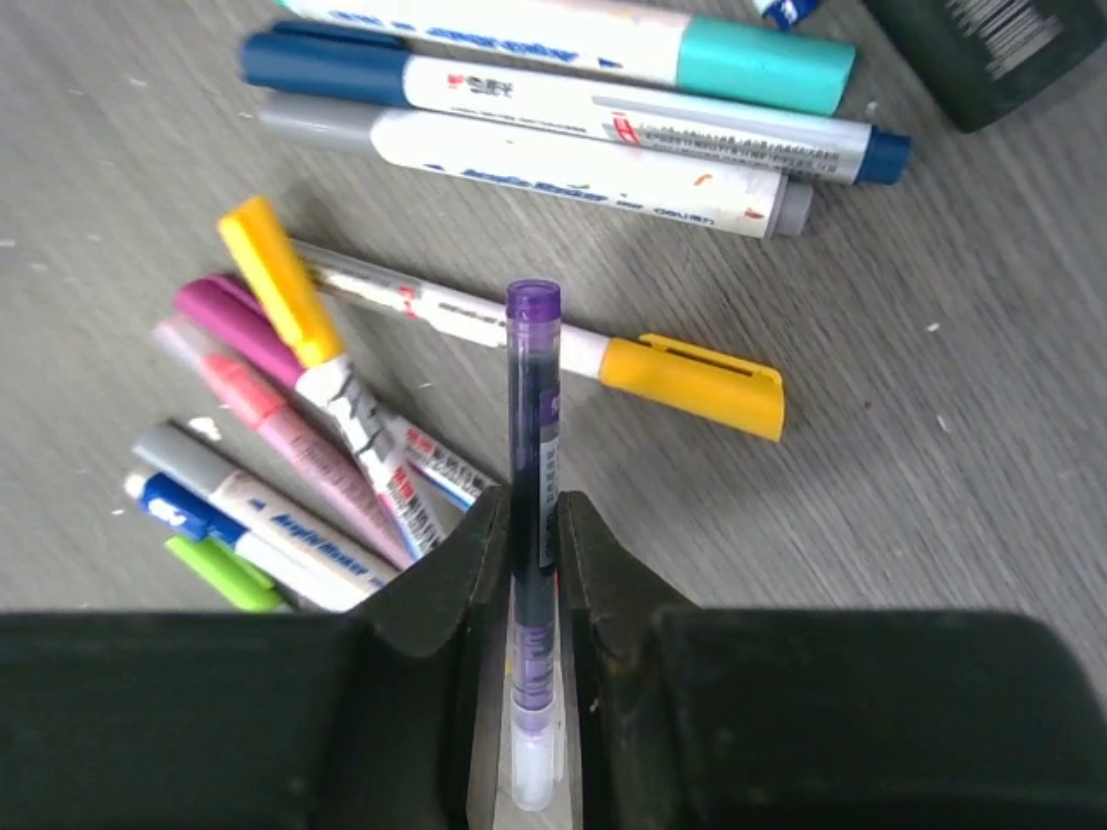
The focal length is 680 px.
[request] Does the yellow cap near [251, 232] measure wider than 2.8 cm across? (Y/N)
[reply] N
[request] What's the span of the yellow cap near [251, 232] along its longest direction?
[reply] 3.9 cm
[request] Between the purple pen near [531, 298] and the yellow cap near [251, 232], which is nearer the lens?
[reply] The purple pen
